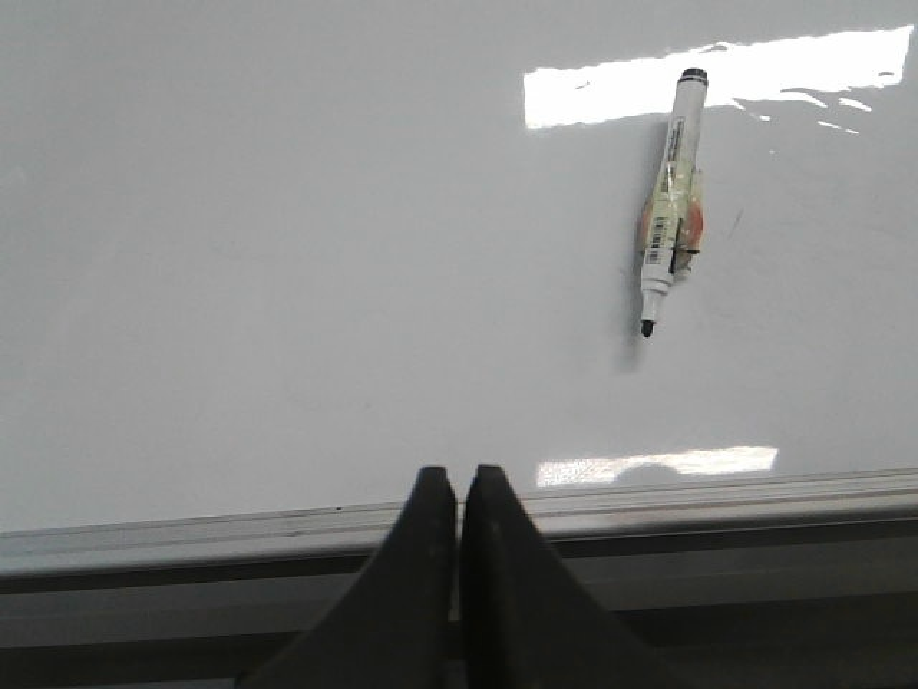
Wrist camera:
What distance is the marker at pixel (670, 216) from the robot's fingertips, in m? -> 0.25
